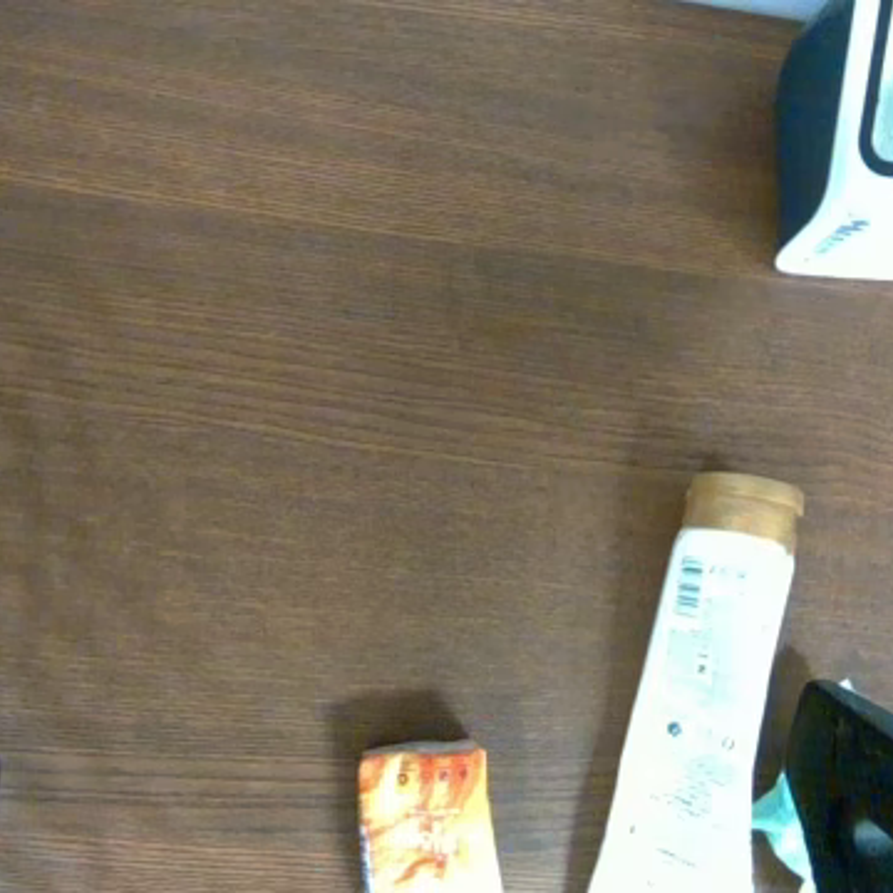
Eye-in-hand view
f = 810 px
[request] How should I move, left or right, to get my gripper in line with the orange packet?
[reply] right
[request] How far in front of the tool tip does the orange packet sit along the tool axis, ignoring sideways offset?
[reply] ~15.0 cm
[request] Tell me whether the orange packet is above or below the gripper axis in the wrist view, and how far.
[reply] down by 22.0 cm
